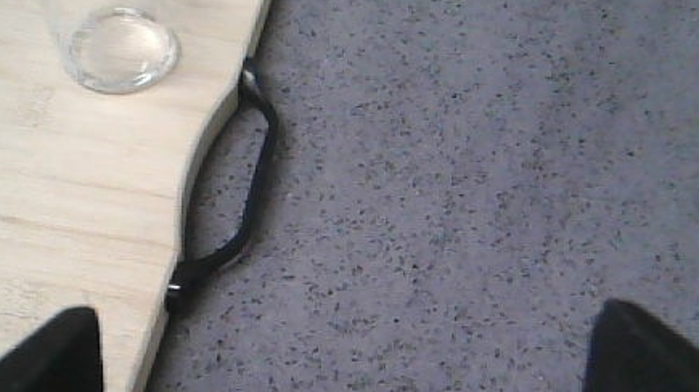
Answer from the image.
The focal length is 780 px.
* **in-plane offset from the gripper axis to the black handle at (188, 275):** Left by 56 mm and down by 63 mm
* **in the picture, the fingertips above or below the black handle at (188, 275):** Below
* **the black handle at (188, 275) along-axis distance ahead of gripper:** 135 mm
